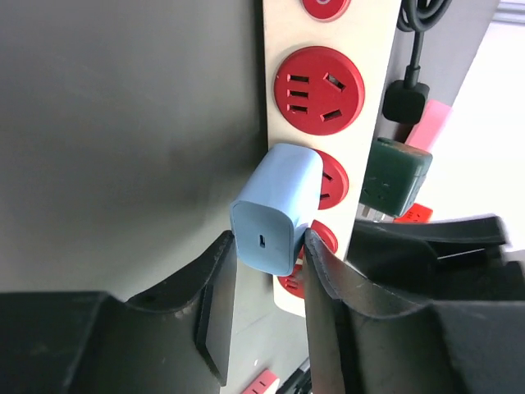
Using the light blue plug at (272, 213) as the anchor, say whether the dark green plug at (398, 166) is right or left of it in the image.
right
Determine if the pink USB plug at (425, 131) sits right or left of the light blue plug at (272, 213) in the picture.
right
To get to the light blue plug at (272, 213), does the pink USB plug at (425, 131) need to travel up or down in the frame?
down
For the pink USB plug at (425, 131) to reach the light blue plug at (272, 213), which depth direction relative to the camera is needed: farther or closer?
closer
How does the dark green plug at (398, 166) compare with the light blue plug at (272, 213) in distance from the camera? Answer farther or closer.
farther
